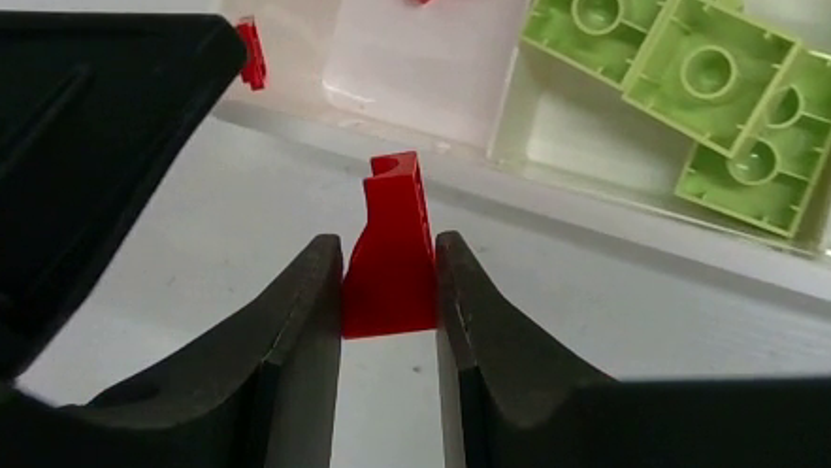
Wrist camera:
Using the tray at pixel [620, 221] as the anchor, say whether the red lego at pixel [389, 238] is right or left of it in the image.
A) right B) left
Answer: B
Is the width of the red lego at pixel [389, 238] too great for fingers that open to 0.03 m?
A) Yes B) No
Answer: B
